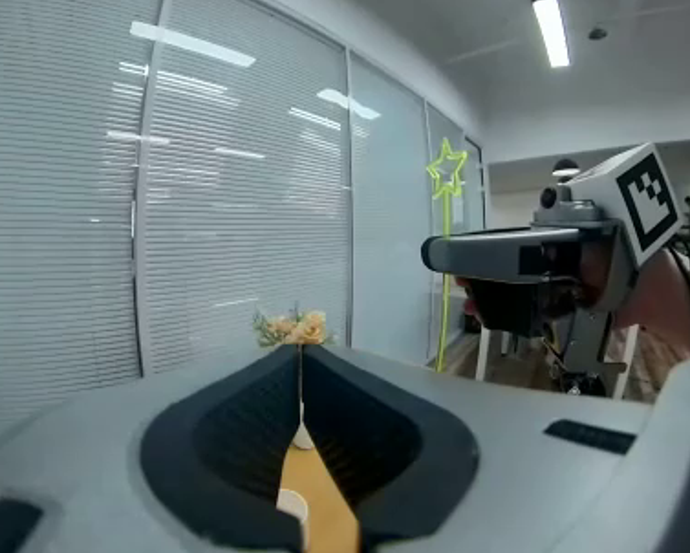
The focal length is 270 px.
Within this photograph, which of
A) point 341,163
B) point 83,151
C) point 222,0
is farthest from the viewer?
point 341,163

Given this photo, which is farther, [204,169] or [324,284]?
[324,284]

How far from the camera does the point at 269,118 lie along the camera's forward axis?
1.042m

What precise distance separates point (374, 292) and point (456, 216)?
1.554m

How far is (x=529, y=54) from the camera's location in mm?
2453

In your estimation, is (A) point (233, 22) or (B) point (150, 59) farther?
(A) point (233, 22)

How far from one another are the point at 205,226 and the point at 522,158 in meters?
4.100

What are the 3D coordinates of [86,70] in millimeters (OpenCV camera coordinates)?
(-825, -628, 485)

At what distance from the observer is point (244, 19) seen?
844 mm

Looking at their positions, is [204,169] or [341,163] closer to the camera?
[204,169]

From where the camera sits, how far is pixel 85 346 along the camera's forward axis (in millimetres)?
681

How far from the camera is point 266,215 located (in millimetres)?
1114

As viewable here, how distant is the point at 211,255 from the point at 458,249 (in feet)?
3.192

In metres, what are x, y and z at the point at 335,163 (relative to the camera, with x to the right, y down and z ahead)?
(-0.038, -0.591, 1.377)

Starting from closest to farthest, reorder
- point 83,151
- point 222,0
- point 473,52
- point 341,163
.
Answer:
point 83,151, point 222,0, point 341,163, point 473,52

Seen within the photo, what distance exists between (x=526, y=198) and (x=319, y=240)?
4.393m

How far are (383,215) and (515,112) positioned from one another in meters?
3.224

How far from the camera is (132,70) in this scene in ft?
1.962

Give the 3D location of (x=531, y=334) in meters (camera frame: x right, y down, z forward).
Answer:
(0.146, 0.050, 0.207)

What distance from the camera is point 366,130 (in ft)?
5.055

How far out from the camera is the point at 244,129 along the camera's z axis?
966 mm

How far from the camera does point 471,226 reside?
3171mm

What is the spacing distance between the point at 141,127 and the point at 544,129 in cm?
443.3
